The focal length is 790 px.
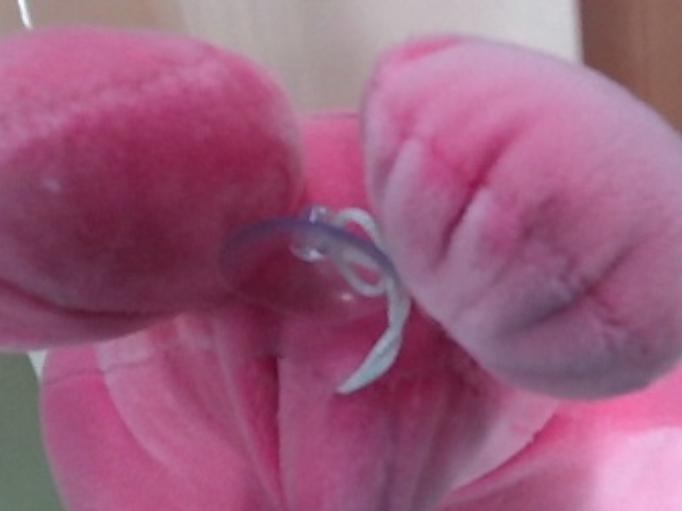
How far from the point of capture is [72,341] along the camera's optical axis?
0.149 metres

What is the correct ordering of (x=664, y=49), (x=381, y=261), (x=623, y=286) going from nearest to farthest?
(x=623, y=286), (x=381, y=261), (x=664, y=49)

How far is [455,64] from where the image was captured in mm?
140

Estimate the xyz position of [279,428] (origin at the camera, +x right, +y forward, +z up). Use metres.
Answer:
(-0.011, 0.144, -0.031)

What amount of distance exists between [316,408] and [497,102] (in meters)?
0.062

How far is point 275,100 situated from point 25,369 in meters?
0.329

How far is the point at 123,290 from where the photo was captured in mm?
144

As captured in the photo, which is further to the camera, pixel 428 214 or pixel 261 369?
pixel 261 369

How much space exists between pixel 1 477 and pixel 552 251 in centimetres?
42.8

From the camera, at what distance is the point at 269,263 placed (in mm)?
152

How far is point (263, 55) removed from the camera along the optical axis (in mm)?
348

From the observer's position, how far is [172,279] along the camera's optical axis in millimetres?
148

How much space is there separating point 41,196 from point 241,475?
0.207 ft

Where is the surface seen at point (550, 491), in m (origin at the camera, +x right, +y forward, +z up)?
(0.041, 0.152, -0.047)

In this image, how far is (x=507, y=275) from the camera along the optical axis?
127 millimetres

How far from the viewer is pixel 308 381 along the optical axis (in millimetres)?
145

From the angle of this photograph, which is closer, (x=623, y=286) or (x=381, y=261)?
(x=623, y=286)

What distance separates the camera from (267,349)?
0.497ft

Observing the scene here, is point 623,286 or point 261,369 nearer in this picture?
point 623,286

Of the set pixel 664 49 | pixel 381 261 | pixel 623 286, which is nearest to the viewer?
pixel 623 286

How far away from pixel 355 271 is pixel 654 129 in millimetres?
59

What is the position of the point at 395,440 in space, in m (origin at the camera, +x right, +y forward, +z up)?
(0.010, 0.138, -0.033)

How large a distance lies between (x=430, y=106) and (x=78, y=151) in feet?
0.192
